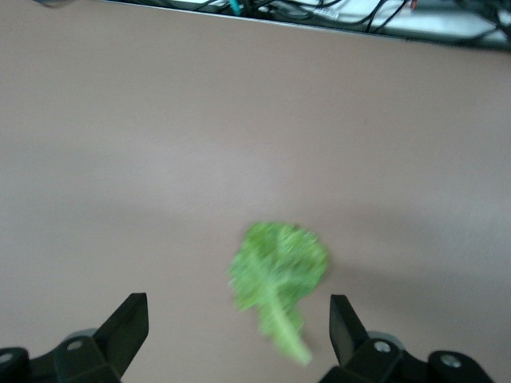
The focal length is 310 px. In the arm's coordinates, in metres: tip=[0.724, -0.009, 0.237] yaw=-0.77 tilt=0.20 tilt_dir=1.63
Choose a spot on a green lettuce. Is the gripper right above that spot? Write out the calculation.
Green lettuce: at (279, 265)
Where the gripper would land: (277, 252)
Gap right in the image ≈ 0.003 m
Gap up in the image ≈ -0.017 m
Image right, in the arm's axes = (cos(yaw), sin(yaw)) = (cos(-0.77), sin(-0.77)) = (0.718, -0.696)
Image up, in the arm's axes = (-sin(yaw), cos(yaw)) = (0.696, 0.718)
Move = gap right × image right + gap up × image up = 0.003 × (0.718, -0.696) + (-0.017) × (0.696, 0.718) = (-0.010, -0.014) m
Goal = tip + move = (0.724, -0.009) + (-0.010, -0.014) = (0.714, -0.023) m
Length of the move = √((-0.010)² + (-0.014)²) = 0.017 m
Lined up (within 0.02 m)? 0.017 < 0.02, so yes
